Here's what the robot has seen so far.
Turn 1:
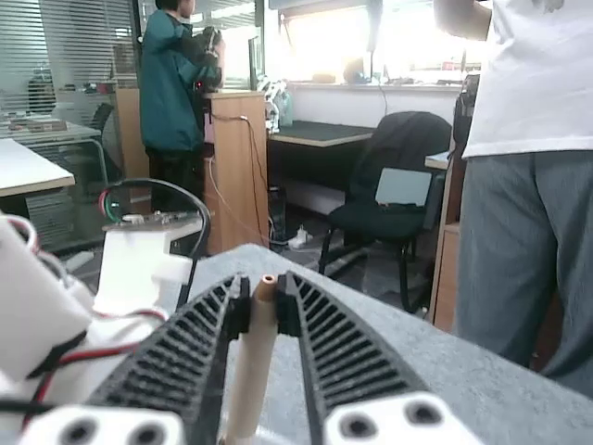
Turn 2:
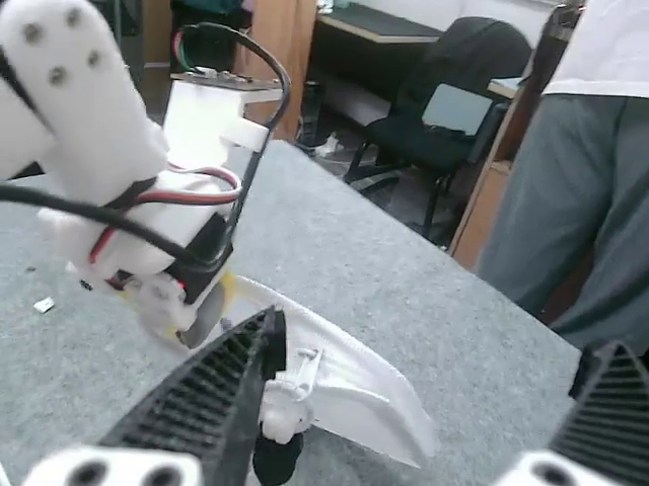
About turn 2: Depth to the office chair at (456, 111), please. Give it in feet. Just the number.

5.7

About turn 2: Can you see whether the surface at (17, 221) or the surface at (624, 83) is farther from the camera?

surface at (624, 83)

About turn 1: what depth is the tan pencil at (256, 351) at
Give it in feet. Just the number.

0.4

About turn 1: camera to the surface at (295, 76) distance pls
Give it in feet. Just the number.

8.0

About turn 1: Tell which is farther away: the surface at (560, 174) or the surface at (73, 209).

surface at (73, 209)

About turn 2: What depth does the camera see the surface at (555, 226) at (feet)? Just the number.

2.3

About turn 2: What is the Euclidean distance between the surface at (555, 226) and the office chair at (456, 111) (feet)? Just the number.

3.7

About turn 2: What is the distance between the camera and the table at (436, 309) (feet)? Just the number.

1.6

